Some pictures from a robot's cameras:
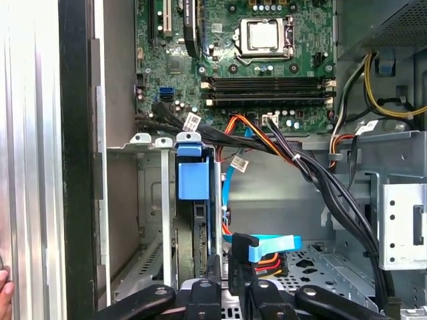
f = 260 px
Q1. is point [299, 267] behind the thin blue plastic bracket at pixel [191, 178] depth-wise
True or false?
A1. true

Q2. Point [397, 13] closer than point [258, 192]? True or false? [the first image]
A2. true

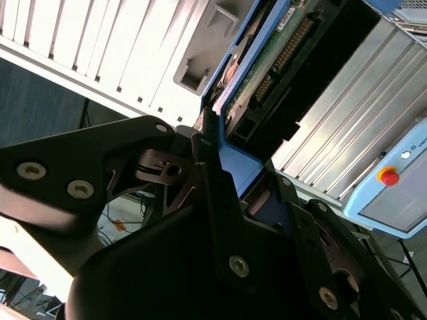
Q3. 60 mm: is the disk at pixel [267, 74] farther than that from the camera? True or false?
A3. true

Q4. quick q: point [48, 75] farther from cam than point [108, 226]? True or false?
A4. false

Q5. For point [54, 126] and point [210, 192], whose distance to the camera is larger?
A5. point [54, 126]

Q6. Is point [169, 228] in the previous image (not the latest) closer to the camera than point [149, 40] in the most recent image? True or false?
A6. true

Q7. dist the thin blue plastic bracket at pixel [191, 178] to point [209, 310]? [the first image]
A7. around 107 mm

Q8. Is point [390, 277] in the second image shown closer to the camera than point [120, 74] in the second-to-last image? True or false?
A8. true

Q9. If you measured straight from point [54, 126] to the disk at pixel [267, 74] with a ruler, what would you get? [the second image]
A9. around 1542 mm

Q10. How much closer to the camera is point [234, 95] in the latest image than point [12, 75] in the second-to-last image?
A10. 188 mm

